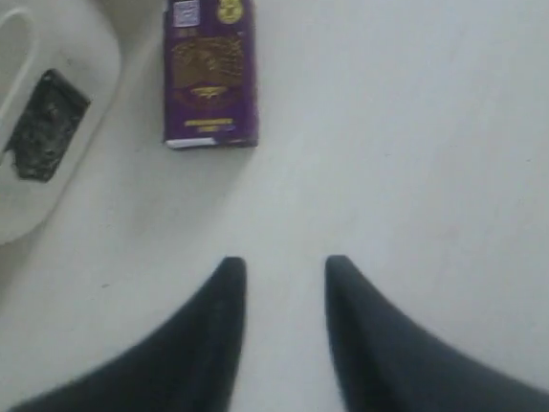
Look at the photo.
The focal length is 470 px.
The purple carton seen at (209,41) lies to the gripper's left.
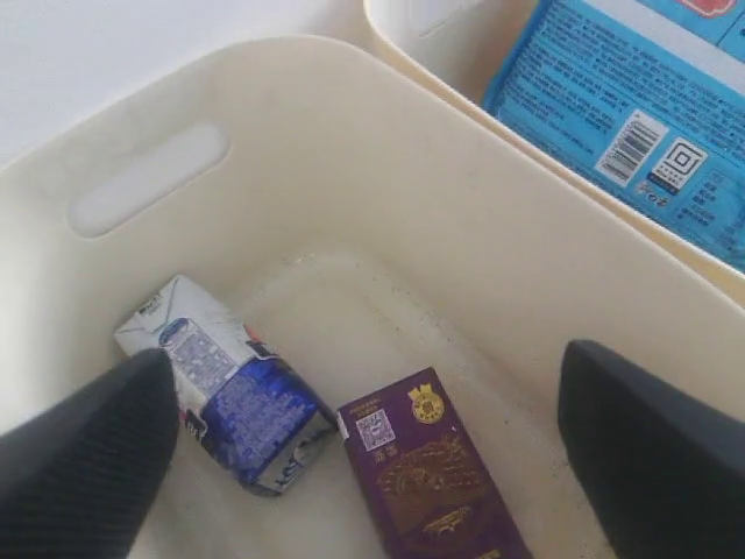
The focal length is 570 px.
The purple carton seen at (435,503) lies to the gripper's right.
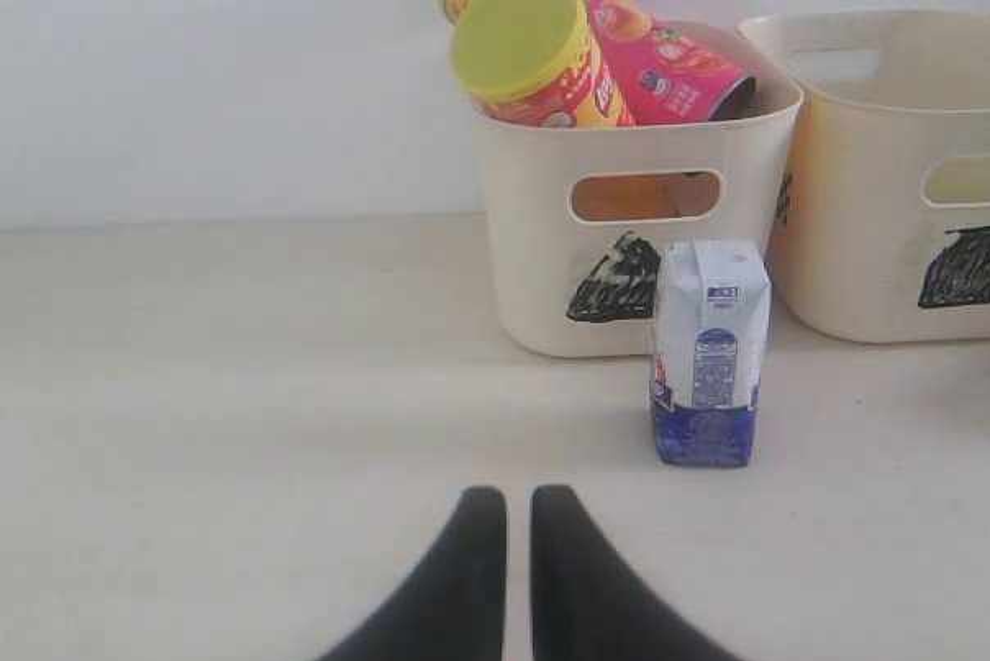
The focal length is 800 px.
The white carton seen at (712,291) lies to the gripper's right.
